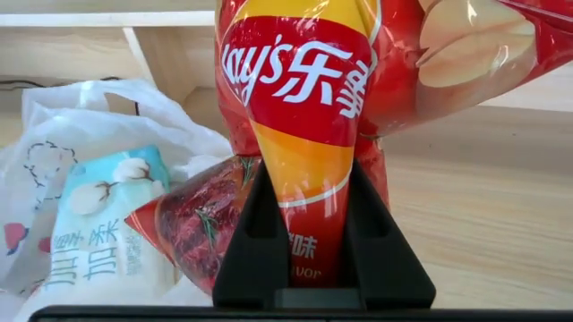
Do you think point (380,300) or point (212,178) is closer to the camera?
point (380,300)
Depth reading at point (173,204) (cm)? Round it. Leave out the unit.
13
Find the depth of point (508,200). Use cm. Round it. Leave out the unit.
34
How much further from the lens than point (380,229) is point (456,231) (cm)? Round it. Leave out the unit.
24
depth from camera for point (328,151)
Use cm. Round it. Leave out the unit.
7
